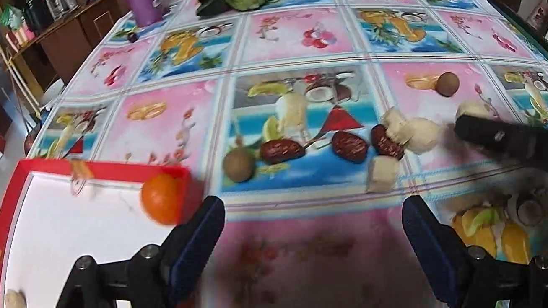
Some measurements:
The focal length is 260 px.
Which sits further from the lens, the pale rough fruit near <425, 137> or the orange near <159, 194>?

The pale rough fruit

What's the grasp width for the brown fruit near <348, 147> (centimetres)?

Approx. 2.6cm

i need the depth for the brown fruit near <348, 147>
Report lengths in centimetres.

Approx. 17.6cm

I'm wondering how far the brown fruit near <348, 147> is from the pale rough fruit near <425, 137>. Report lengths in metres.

Approx. 0.057m

